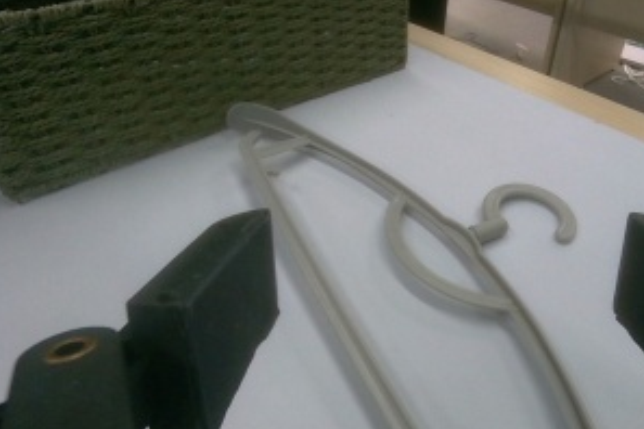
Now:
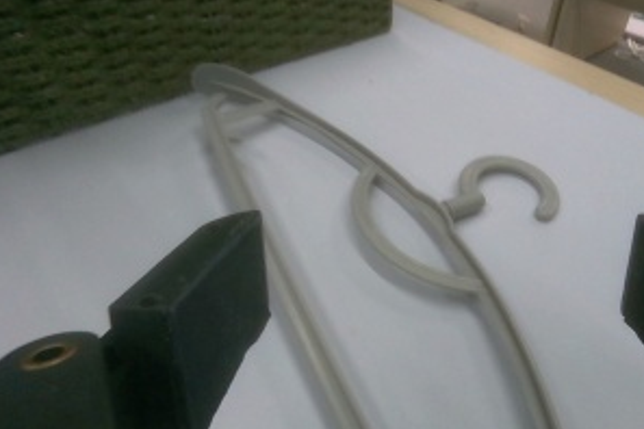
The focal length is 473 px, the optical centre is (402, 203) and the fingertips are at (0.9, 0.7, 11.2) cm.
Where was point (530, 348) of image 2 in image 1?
[560, 361]
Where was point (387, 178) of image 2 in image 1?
[416, 207]
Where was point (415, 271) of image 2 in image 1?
[448, 292]
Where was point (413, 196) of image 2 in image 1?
[441, 222]
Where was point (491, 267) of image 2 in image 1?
[519, 287]
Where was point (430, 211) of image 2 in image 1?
[458, 236]
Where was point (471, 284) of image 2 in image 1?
[502, 303]
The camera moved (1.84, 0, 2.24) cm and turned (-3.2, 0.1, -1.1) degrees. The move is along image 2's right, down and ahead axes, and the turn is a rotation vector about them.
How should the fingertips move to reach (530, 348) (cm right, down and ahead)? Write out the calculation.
Match in image 1: (560, 361)
Lens distortion: small
Without the rotation = (560, 361) rotated by (3.2, -0.1, 1.1) degrees = (554, 335)
Shift in x = 554 - 530 = 24 px
Pixels from centre = 554 - 402 = 152 px
Depth = (focal length * move right - pixels from centre * move ahead) / shift = (473 * 1.84 - 152 * 2.24) / 24 = (870.32 - 340.48) / 24 = 529.84 / 24 = 22.1 cm
Right of the camera = (x - centre x) * depth / focal length = (530 - 402) * 22.1 / 473 = 6.0 cm
Down from the camera = (y - centre y) * depth / focal length = (348 - 203) * 22.1 / 473 = 6.8 cm
From the fingertips = (right, down, depth) - fingertips = (6.0, 6.8, 22.1) - (0.9, 0.7, 11.2) = (5.1, 6.1, 10.9) cm
Between the fingers? no
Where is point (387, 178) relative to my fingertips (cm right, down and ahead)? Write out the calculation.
Match in image 1: (416, 207)
Lens distortion: small
Without the rotation = (416, 207) rotated by (3.2, -0.1, 1.1) degrees = (415, 181)
Shift in x = 415 - 387 = 28 px
Pixels from centre = 415 - 402 = 13 px
Depth = (focal length * move right - pixels from centre * move ahead) / shift = (473 * 1.84 - 13 * 2.24) / 28 = (870.32 - 29.12) / 28 = 841.2 / 28 = 30.0 cm
Right of the camera = (x - centre x) * depth / focal length = (387 - 402) * 30.0 / 473 = -1.0 cm
Down from the camera = (y - centre y) * depth / focal length = (178 - 203) * 30.0 / 473 = -1.6 cm
From the fingertips = (right, down, depth) - fingertips = (-1.0, -1.6, 30.0) - (0.9, 0.7, 11.2) = (-1.9, -2.3, 18.8) cm
Between the fingers? no
